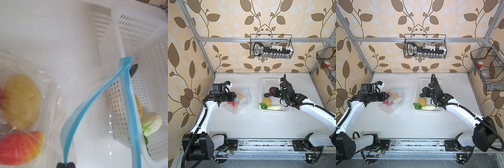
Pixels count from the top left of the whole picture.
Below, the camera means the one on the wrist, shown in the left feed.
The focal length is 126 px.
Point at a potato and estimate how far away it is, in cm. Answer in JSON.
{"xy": [21, 100], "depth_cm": 21.7}
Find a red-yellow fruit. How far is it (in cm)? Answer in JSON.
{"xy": [19, 149], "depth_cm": 20.2}
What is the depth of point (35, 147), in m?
0.217
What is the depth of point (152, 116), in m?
0.356
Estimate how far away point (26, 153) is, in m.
0.206
